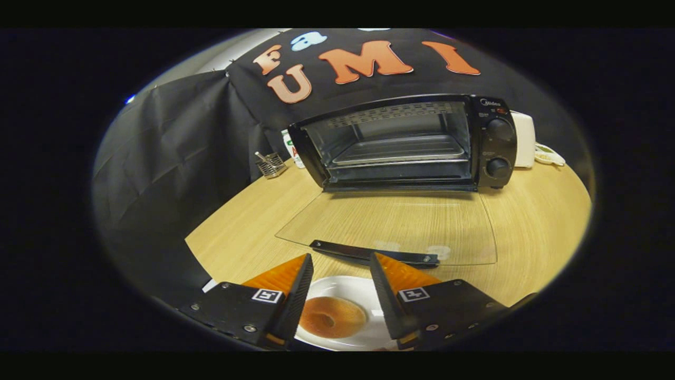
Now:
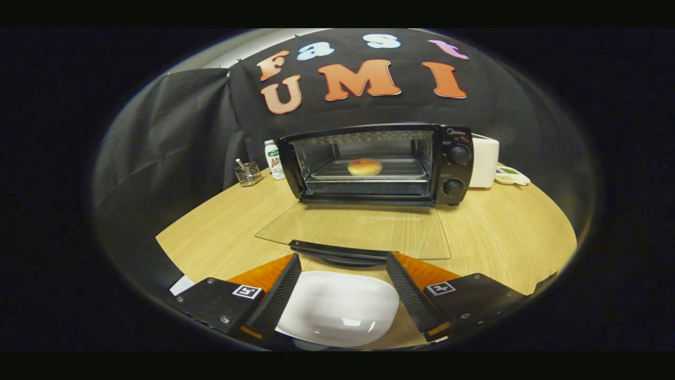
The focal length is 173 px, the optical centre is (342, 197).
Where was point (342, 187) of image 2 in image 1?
[370, 171]
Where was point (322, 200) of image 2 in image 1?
[348, 188]
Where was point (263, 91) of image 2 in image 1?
[270, 83]
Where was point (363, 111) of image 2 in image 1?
[379, 91]
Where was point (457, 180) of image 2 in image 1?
[502, 159]
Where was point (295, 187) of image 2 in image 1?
[316, 175]
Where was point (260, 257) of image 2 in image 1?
[283, 257]
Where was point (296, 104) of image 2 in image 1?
[307, 92]
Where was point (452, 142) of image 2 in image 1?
[489, 114]
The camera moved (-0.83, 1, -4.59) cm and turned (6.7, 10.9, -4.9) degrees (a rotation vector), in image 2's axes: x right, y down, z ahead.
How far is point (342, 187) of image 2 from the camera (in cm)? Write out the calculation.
Match in image 1: (370, 171)
Lens distortion: small
With the camera's turn undone = (370, 171) rotated by (-6.7, -10.9, 4.9) degrees = (338, 193)
Parallax in y = 193 − 187 = 6 px, too small to triangulate
Estimated depth ≈ 37.6 cm
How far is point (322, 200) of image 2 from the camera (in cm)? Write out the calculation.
Match in image 1: (348, 188)
Lens distortion: small
With the camera's turn undone = (348, 188) rotated by (-6.7, -10.9, 4.9) degrees = (315, 207)
Parallax in x = 315 − 322 = -7 px, too small to triangulate
Estimated depth ≈ 39.1 cm
